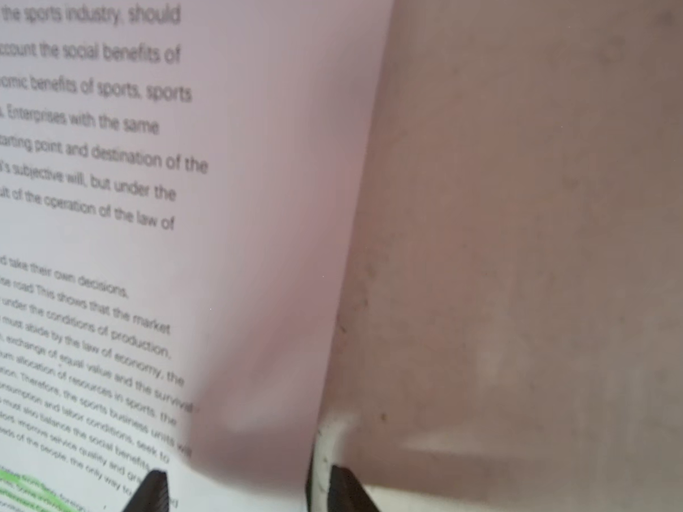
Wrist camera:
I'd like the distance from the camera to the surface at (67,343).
9.4 cm
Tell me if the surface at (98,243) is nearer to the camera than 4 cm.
no
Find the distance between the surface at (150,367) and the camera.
9.4 cm
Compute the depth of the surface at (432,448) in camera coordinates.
9.4 cm
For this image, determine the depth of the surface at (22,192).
8.1 cm
